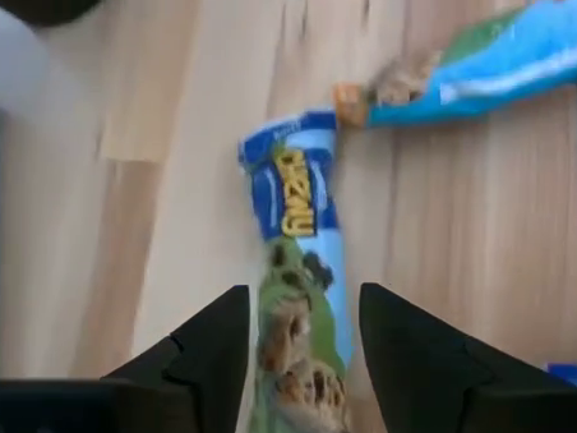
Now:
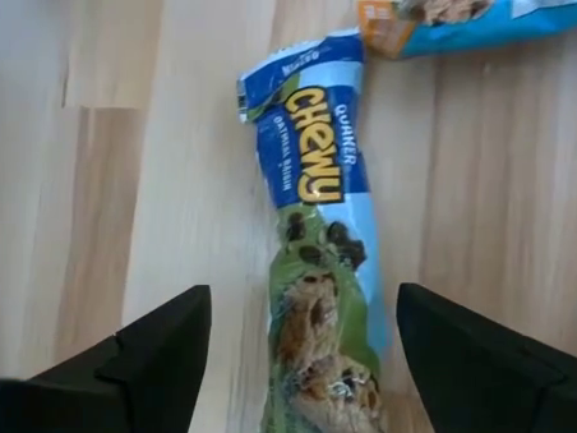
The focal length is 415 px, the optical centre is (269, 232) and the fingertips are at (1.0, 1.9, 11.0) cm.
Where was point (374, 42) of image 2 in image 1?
[344, 115]
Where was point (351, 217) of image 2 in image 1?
[323, 248]
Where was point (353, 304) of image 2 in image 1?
[324, 317]
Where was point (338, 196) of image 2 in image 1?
[312, 230]
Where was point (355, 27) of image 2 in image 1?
[330, 104]
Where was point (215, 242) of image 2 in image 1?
[215, 269]
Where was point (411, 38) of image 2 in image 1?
[371, 114]
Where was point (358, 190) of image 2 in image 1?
[328, 227]
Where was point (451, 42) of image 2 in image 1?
[400, 118]
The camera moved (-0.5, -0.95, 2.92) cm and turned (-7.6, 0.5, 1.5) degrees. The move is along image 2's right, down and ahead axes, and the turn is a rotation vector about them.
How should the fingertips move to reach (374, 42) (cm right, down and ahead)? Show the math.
Match in image 1: (344, 115)
Lens distortion: small
With the camera's turn undone = (344, 115) rotated by (7.6, -0.5, -1.5) degrees = (340, 51)
Parallax in x = 340 - 374 = -34 px
Pixels from centre = 340 - 269 = 71 px
Depth = (focal length · move right - pixels from centre · move ahead) / parallax = (415 · (-0.5) - 71 · 2.92) / (-34) = (-207.5 - 207.32) / (-34) = -414.82 / (-34) = 12.2 cm
Right of the camera = (x - centre x) · depth / focal length = (374 - 269) · 12.2 / 415 = 3.1 cm
Down from the camera = (y - centre y) · depth / focal length = (42 - 232) · 12.2 / 415 = -5.6 cm
Offset = (right, down, depth) - fingertips = (3.1, -5.6, 12.2) - (1.0, 1.9, 11.0) = (2.1, -7.5, 1.2) cm
Is that point where the fingertips would close? no
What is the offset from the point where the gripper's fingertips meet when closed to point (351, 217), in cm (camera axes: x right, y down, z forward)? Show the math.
Match in image 1: (323, 248)
Lens distortion: small
With the camera's turn undone = (323, 248) rotated by (7.6, -0.5, -1.5) degrees = (319, 191)
Parallax in x = 319 - 351 = -32 px
Pixels from centre = 319 - 269 = 50 px
Depth = (focal length · move right - pixels from centre · move ahead) / parallax = (415 · (-0.5) - 50 · 2.92) / (-32) = (-207.5 - 146) / (-32) = -353.5 / (-32) = 11.0 cm
Right of the camera = (x - centre x) · depth / focal length = (351 - 269) · 11.0 / 415 = 2.2 cm
Down from the camera = (y - centre y) · depth / focal length = (217 - 232) · 11.0 / 415 = -0.4 cm
Offset = (right, down, depth) - fingertips = (2.2, -0.4, 11.0) - (1.0, 1.9, 11.0) = (1.2, -2.3, 0.0) cm
Is that point where the fingertips would close? no
